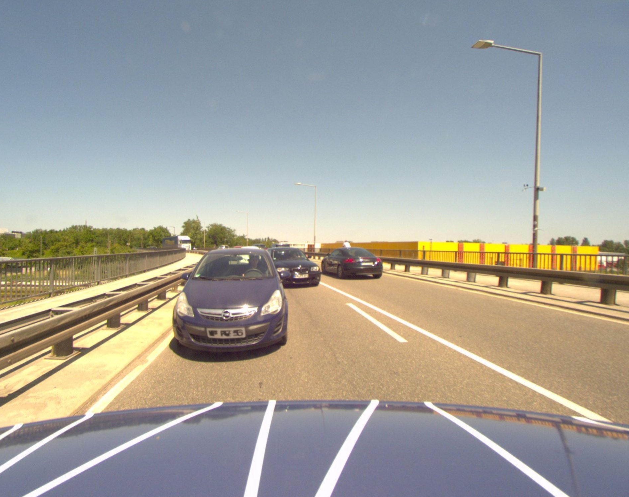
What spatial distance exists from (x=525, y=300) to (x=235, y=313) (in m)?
8.06

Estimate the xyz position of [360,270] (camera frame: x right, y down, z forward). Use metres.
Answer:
(1.67, 0.86, 11.99)

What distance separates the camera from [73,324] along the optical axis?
10.8 ft

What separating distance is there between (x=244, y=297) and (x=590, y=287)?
25.0 feet

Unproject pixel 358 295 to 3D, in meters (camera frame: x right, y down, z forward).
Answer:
(1.30, 1.48, 9.79)

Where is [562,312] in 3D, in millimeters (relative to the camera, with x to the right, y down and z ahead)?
(5311, 1403, 7449)

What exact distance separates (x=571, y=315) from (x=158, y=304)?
927cm

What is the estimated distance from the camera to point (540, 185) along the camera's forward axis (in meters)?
12.5

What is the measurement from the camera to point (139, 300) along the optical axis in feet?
16.8

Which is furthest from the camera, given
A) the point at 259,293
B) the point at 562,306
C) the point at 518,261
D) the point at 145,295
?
the point at 518,261

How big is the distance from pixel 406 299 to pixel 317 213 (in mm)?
28602

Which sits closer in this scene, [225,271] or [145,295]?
[145,295]

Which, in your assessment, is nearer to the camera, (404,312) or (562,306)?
(404,312)

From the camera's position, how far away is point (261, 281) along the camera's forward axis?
5705 millimetres

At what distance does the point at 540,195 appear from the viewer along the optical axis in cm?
1247

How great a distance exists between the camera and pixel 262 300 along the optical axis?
436cm

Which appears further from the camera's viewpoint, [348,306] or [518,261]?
[518,261]

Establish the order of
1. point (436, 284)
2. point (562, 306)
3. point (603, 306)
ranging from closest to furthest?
point (603, 306)
point (562, 306)
point (436, 284)

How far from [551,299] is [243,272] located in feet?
25.8

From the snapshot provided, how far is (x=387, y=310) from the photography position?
25.0 feet

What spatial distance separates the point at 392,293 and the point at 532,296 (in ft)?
11.9

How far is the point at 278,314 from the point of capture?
13.9 ft

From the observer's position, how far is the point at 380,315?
721 cm
